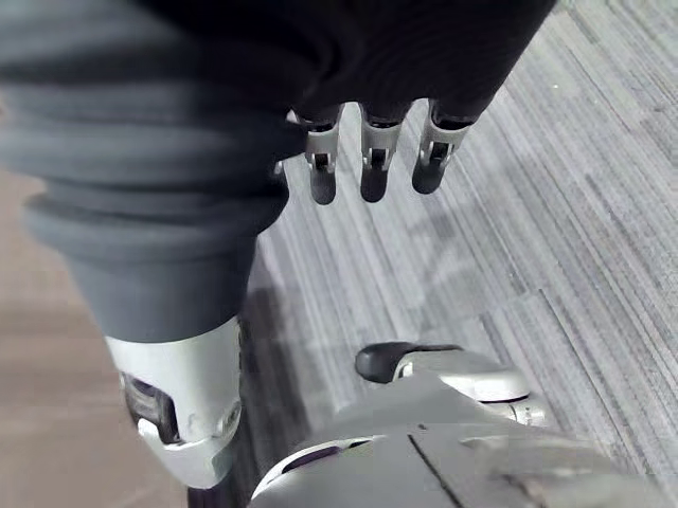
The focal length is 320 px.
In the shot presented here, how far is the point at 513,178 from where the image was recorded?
1.974 feet

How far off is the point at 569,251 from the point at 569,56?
415 millimetres

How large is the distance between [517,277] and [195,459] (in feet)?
1.836

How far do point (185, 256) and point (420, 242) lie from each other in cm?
58.1

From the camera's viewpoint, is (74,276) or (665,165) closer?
(74,276)

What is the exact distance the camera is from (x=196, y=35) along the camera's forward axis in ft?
0.135

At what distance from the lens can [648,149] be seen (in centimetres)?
55.8

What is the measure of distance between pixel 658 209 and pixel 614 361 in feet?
0.890

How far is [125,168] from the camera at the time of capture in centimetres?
5.3

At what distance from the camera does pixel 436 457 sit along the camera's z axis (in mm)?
125

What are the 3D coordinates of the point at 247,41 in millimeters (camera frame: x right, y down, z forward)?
(-11, -31, 44)

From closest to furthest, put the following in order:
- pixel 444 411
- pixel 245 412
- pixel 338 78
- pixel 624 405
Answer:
pixel 338 78 < pixel 444 411 < pixel 624 405 < pixel 245 412

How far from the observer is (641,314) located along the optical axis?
0.494 m

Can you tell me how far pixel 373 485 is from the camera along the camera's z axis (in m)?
0.109

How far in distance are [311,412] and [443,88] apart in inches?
23.26

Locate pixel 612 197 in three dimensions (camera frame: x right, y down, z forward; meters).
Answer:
(0.488, -0.118, 0.552)

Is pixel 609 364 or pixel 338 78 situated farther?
pixel 609 364

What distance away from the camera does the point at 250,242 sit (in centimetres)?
7.3

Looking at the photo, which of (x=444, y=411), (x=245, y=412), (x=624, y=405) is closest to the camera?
(x=444, y=411)

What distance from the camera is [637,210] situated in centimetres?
53.7

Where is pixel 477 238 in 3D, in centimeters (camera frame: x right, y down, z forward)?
(26.8, -4.9, 58.7)

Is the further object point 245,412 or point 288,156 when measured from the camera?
point 245,412

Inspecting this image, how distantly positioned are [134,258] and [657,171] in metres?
0.788
